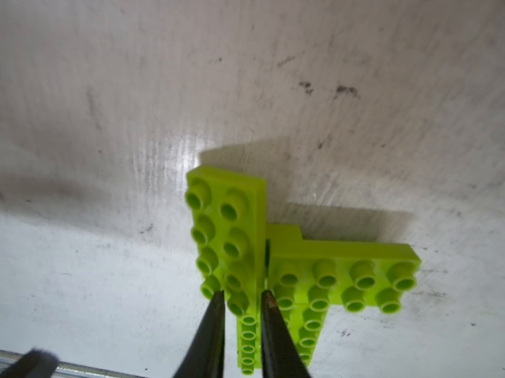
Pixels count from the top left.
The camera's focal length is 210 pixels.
hand lateral shift for the lime-green lego plate at (352, 274) - Right: 46 mm.
